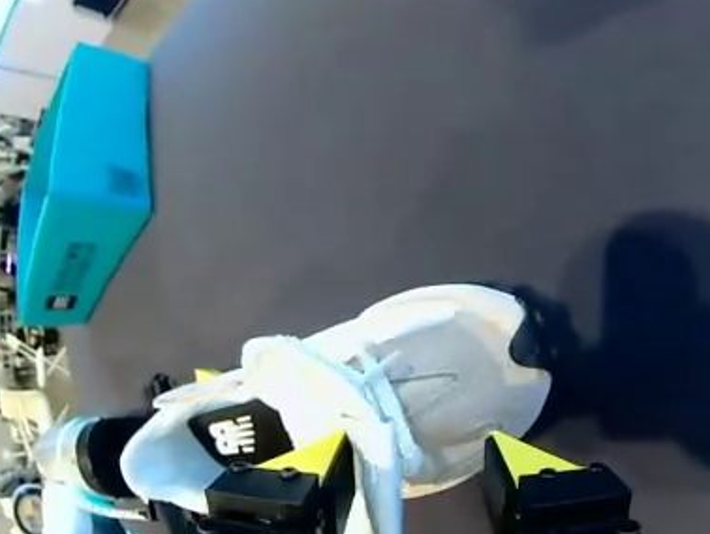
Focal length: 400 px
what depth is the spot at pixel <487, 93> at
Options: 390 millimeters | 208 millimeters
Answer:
208 millimeters
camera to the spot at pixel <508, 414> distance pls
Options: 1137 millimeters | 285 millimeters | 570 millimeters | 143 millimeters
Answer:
143 millimeters
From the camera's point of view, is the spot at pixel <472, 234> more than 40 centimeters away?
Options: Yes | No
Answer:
No
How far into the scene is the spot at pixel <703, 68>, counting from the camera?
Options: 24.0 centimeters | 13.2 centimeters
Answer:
13.2 centimeters
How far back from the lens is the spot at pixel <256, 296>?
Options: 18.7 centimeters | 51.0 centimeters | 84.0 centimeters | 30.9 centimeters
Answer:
30.9 centimeters
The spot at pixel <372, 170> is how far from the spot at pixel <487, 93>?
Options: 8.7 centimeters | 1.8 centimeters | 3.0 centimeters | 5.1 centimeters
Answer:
8.7 centimeters
